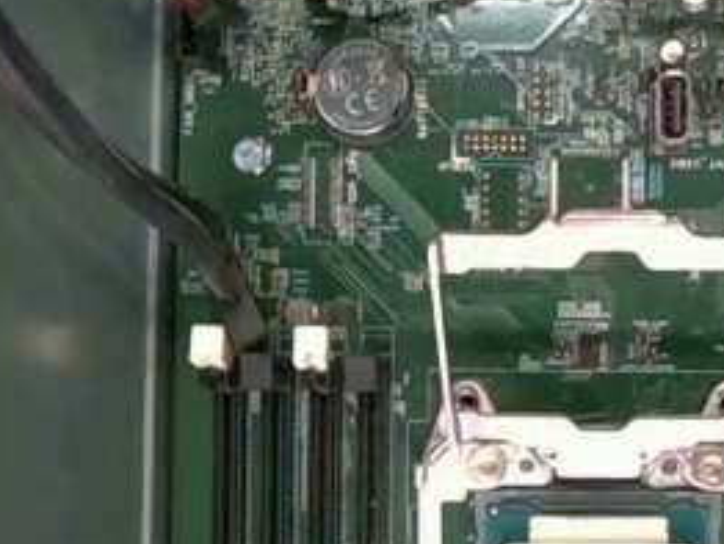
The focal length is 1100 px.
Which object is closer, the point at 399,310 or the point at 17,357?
the point at 17,357

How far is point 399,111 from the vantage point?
0.23m

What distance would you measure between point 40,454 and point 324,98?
9.1 cm

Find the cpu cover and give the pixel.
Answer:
[612, 252]

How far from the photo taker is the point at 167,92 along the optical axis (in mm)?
243

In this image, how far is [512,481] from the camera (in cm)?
22.5

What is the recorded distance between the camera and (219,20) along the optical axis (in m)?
0.23

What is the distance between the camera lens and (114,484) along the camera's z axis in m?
0.22

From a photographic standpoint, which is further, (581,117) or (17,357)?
(581,117)

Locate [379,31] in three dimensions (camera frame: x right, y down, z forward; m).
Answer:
(0.004, -0.052, 0.239)

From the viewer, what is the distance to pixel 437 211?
0.771 ft

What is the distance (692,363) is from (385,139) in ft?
0.27

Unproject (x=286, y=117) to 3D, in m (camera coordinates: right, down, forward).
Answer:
(-0.016, -0.034, 0.242)

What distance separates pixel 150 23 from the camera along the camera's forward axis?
23.6 centimetres

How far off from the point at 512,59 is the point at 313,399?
0.08m

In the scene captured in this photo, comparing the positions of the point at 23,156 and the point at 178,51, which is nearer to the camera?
the point at 23,156

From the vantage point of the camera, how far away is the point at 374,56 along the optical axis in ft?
0.76

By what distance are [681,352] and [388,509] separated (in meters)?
0.07
